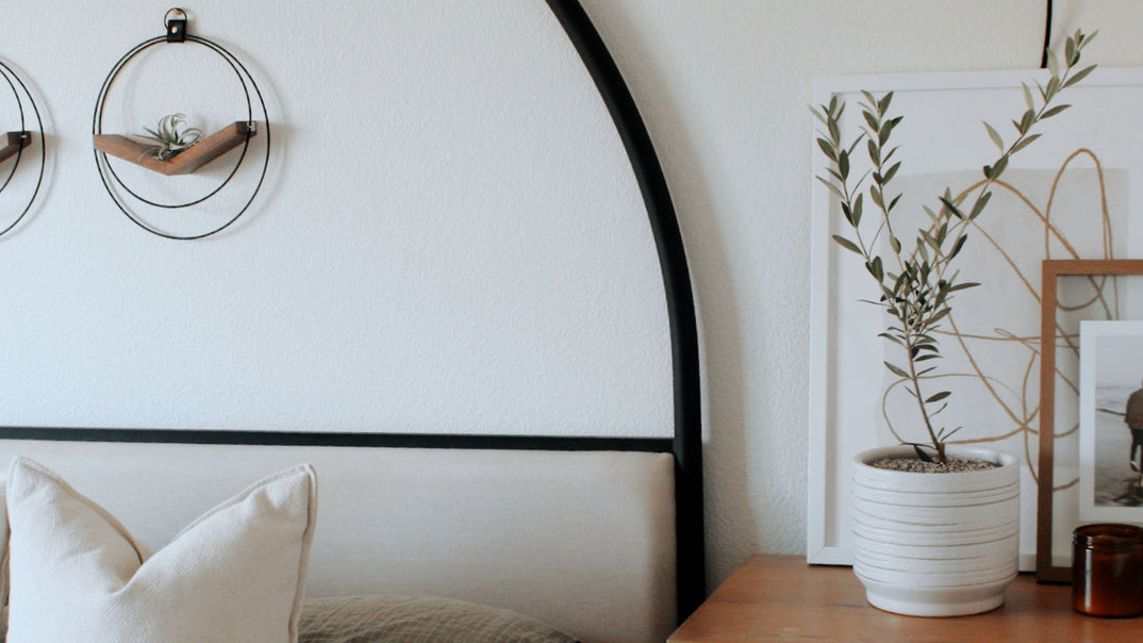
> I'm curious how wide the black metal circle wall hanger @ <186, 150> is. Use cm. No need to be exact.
Probably around 24 centimeters.
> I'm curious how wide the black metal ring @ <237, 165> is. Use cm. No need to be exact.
Probably around 25 centimeters.
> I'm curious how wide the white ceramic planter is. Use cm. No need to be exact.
Probably around 18 centimeters.
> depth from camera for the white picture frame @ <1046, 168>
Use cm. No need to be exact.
That's 192 centimeters.
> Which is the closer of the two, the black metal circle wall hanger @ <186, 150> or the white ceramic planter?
Pretty sure it's the white ceramic planter.
